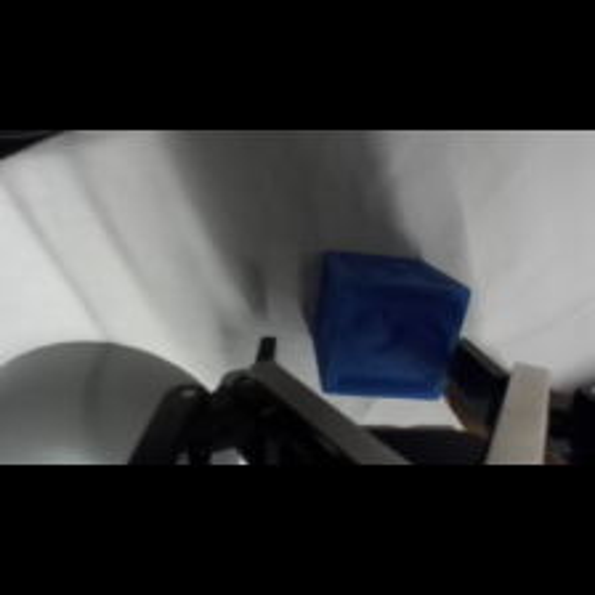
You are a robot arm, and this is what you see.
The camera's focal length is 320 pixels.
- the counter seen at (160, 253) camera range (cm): 17.3
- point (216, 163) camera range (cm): 15.9
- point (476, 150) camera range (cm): 16.3
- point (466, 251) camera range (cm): 17.9
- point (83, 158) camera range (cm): 15.6
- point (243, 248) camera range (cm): 17.4
